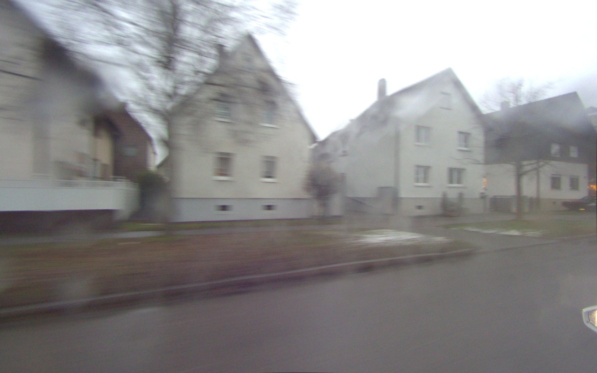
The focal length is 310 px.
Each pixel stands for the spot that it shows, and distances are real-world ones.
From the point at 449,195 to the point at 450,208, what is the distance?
4.35 feet

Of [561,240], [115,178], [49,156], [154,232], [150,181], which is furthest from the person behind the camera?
[150,181]

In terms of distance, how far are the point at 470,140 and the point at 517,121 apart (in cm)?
894

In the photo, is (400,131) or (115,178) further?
(400,131)

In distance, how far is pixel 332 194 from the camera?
1827cm

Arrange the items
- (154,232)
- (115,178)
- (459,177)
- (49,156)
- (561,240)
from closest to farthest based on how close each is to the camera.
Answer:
(154,232), (561,240), (115,178), (49,156), (459,177)

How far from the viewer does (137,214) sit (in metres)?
13.1

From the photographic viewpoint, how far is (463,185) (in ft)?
75.3

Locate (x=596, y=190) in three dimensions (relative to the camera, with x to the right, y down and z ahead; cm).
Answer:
(3523, 16, 3650)

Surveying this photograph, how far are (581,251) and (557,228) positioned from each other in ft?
14.7

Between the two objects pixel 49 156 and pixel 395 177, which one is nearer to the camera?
pixel 49 156

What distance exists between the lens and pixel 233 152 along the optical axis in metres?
15.4

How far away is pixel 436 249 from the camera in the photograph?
8.00 meters

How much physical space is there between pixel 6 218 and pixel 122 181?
14.4ft

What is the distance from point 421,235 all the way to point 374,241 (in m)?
2.03

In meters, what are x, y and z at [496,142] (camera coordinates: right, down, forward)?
(10.64, -2.43, 16.66)

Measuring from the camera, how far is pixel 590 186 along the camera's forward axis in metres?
37.1

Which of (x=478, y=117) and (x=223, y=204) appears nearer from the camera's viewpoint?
(x=223, y=204)

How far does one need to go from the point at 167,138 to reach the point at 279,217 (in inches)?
270

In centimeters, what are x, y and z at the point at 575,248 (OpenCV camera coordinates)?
(746, 156, 832)

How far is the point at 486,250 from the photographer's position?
26.1ft

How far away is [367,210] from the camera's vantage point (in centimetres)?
1871

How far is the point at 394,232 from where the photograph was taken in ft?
29.0
